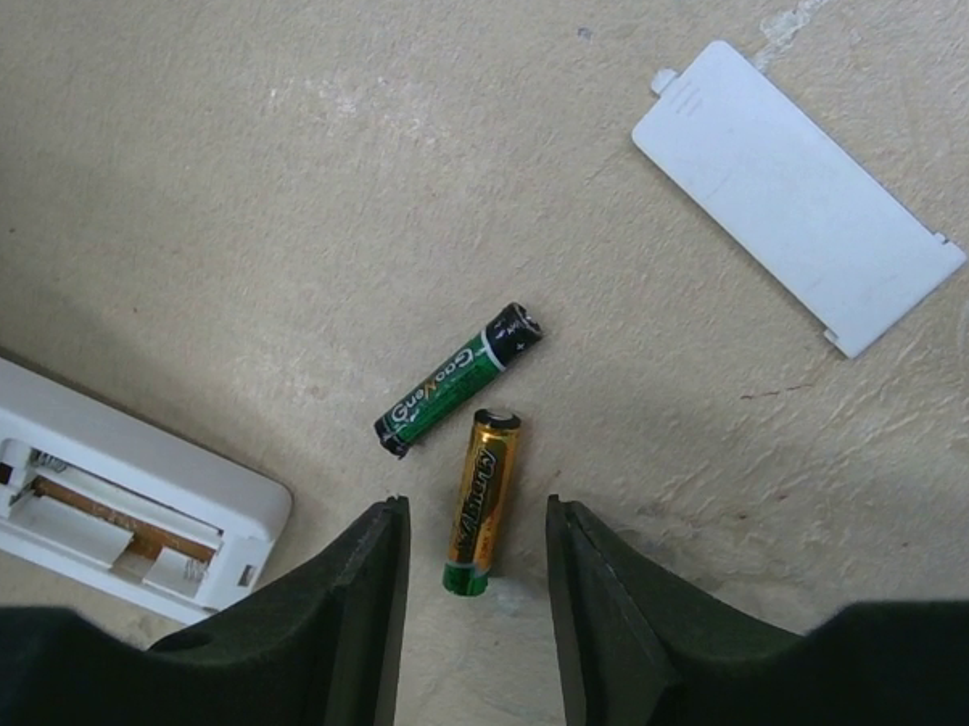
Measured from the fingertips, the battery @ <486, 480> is 0.6cm away.
